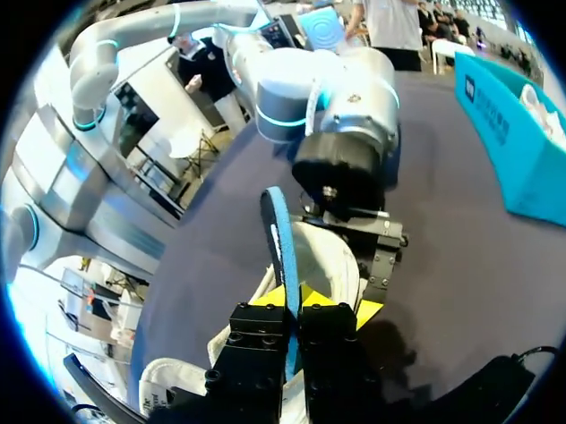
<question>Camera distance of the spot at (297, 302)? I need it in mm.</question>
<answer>93</answer>
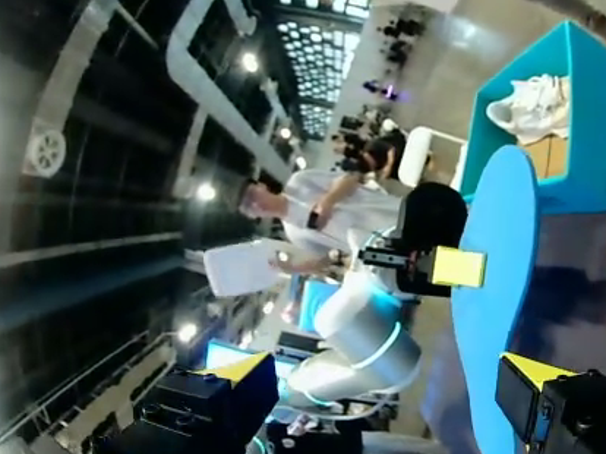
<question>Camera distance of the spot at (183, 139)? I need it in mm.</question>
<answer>5496</answer>
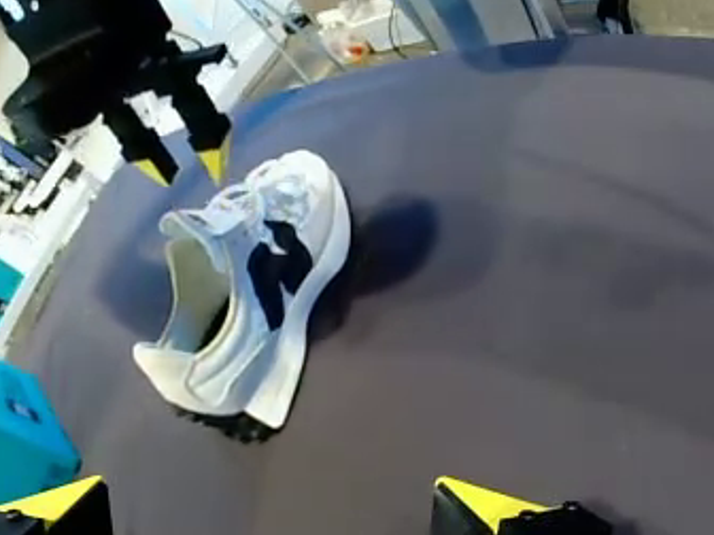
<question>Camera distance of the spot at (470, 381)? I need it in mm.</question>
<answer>286</answer>
